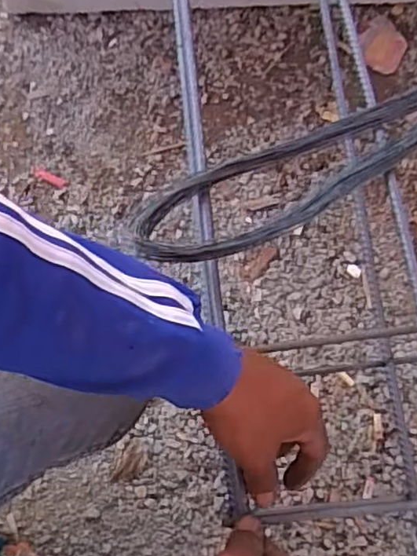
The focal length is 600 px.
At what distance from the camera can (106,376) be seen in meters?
0.336

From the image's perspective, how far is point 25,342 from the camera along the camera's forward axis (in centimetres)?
30.5

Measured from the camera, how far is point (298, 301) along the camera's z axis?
75.5 cm

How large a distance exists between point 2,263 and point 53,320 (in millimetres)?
40

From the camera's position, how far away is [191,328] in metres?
0.341

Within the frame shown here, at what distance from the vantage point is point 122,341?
0.321 m

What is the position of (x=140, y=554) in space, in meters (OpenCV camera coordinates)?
(-0.074, 0.303, 0.630)

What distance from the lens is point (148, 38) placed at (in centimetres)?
85.7

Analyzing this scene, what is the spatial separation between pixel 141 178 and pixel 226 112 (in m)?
0.155

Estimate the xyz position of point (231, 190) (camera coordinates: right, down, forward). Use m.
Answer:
(0.028, -0.110, 0.793)

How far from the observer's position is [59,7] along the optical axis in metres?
0.835

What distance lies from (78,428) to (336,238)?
0.488 metres

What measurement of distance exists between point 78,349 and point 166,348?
0.048m

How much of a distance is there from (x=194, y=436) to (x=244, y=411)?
1.065ft

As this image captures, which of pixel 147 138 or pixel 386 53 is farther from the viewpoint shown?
pixel 386 53

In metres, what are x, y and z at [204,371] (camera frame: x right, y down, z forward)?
(-0.003, 0.055, 0.343)

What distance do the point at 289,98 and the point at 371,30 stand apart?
0.171m

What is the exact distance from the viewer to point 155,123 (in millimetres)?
820

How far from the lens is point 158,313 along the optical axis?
336 mm
